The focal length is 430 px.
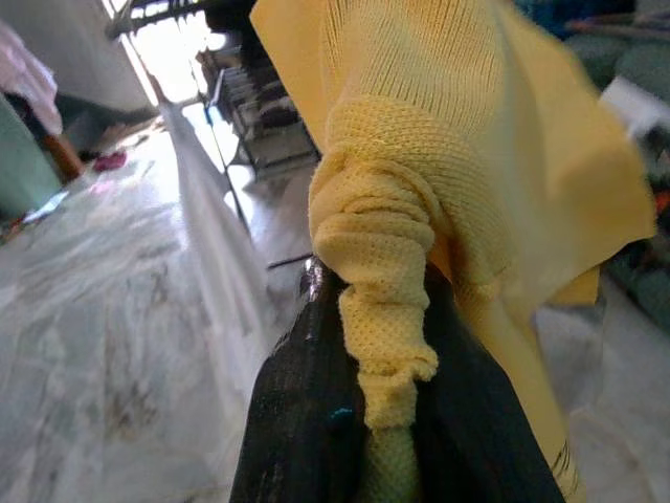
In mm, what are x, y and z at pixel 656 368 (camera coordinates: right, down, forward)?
(710, 261, 927)

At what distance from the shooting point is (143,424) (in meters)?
1.04

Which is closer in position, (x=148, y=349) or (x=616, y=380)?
(x=616, y=380)

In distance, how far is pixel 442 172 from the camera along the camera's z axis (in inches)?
2.76

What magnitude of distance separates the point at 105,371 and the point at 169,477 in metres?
0.43

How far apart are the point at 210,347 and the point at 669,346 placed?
1.14m

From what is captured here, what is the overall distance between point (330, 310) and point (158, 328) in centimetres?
135.3

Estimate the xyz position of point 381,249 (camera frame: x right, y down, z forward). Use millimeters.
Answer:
(7, 0, 63)

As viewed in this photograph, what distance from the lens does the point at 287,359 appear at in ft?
0.21

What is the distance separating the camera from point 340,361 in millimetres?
60

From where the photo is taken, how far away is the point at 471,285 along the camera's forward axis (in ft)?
0.28

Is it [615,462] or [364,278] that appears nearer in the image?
[364,278]

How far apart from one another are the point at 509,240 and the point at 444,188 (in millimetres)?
24

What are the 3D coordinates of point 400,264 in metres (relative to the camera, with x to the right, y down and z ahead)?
(0.009, 0.002, 0.063)

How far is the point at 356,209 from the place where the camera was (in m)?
0.07

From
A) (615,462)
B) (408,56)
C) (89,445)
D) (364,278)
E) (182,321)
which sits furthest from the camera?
(182,321)

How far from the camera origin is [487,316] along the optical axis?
90mm

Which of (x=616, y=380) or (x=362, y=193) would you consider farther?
(x=616, y=380)

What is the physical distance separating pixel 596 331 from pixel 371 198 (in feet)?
3.80

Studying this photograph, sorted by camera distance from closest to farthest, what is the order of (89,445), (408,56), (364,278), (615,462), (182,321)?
(364,278)
(408,56)
(615,462)
(89,445)
(182,321)

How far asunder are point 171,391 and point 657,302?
1.19m

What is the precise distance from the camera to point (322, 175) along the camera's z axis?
0.07 meters

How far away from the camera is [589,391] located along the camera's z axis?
918 mm
